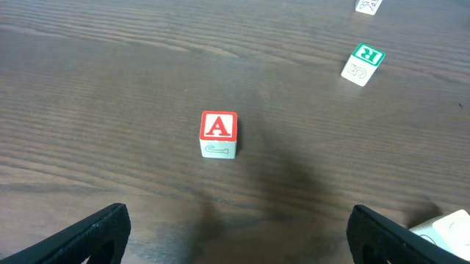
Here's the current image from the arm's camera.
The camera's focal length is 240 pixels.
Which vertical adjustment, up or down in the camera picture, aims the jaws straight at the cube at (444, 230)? down
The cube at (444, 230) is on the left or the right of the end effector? right
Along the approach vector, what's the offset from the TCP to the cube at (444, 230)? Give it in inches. around 1.8 in
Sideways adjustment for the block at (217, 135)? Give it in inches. 0.6 in left
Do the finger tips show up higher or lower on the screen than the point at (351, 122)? lower
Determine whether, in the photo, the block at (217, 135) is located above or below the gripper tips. above
